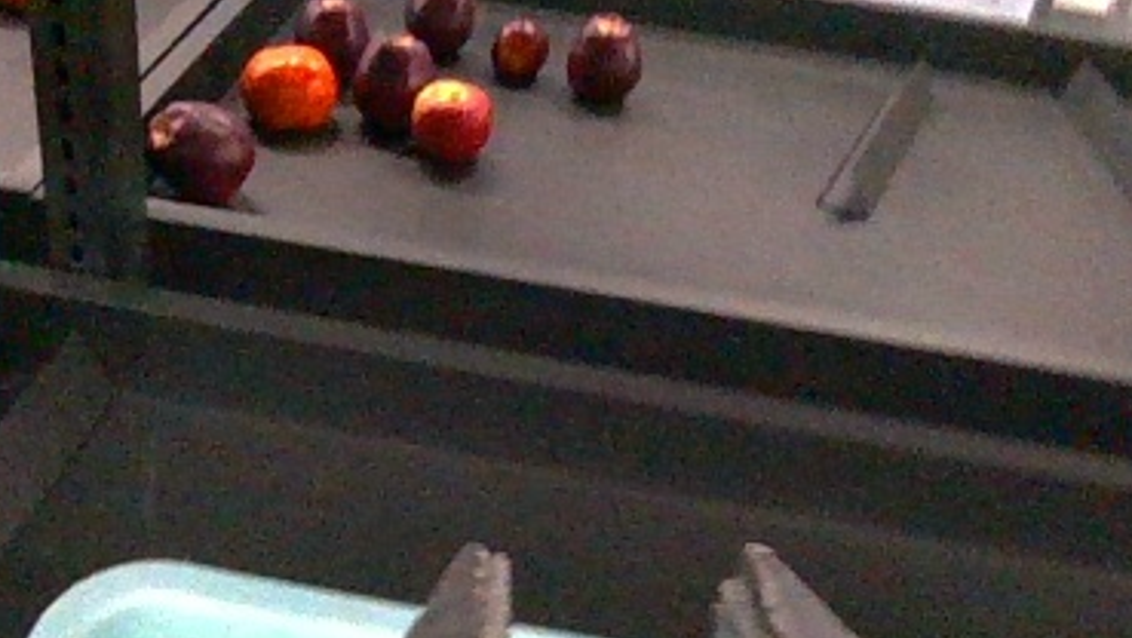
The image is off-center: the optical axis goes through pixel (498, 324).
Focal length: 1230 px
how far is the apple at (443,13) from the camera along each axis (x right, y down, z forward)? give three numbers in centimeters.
(-5.9, -32.4, 130.0)
